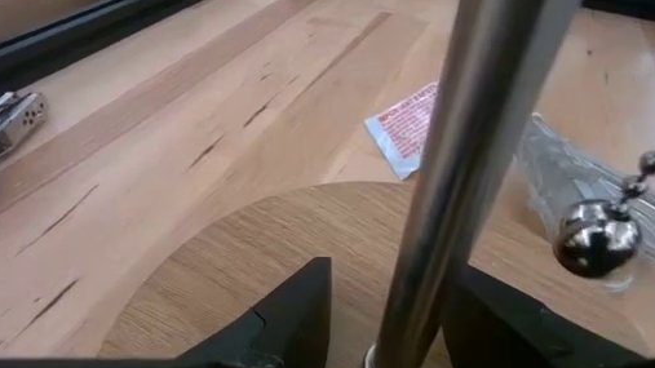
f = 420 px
point column 137, row 212 depth estimate (inches) = 7.5
depth at point column 446, row 251 (inches) = 2.5
less depth (point column 149, row 127 vs point column 115, row 9) = point column 149, row 127
